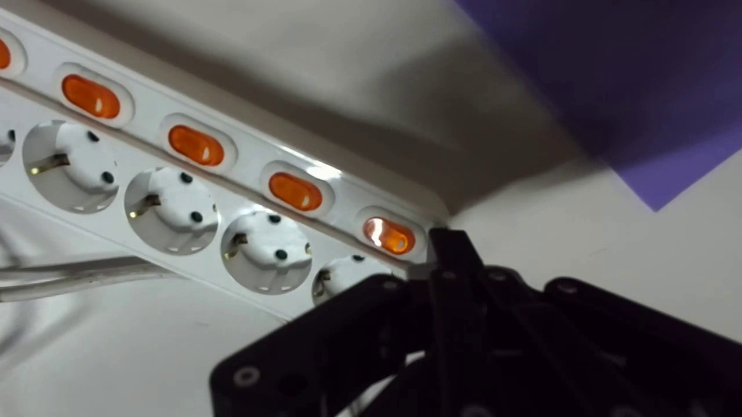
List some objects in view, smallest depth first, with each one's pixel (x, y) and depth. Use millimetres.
- purple paper sheet: [653, 90]; 181 mm
- white power strip: [82, 128]; 182 mm
- white cable: [83, 280]; 226 mm

